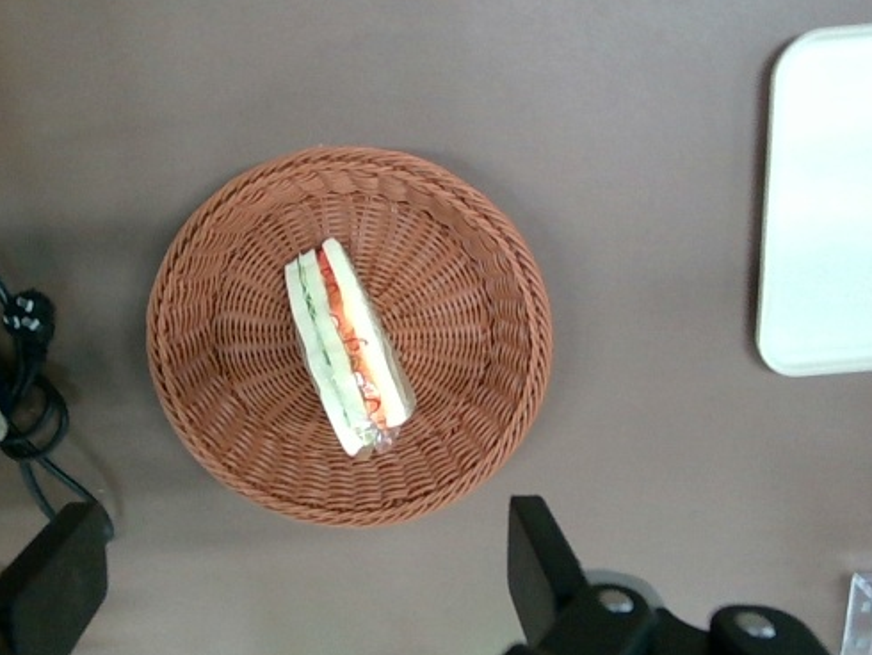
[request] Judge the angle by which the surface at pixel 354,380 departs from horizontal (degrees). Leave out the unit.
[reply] 43
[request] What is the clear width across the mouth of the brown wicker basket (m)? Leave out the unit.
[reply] 0.273
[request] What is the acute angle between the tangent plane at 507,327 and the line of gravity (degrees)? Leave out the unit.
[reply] 29
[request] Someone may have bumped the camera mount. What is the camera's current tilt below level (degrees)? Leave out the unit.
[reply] 70
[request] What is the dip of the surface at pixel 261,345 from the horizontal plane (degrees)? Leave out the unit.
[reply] 0
